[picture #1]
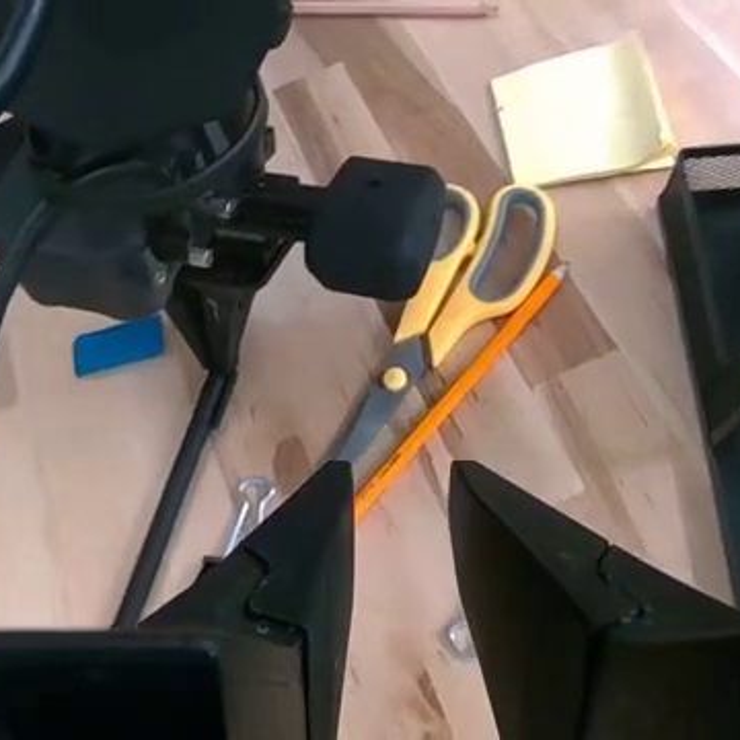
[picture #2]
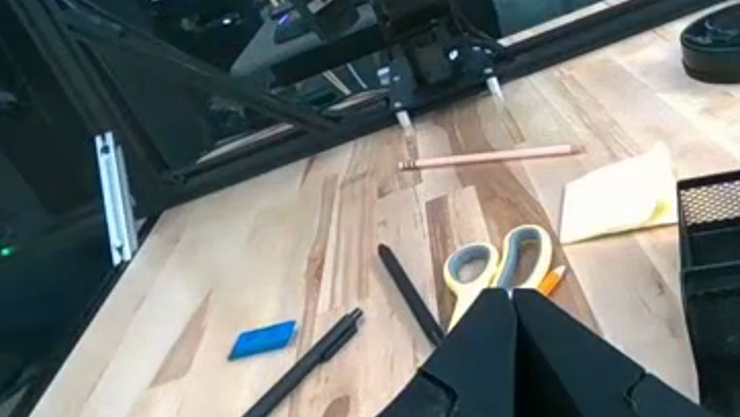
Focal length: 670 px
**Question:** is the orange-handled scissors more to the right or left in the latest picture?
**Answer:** right

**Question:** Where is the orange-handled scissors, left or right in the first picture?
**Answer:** right

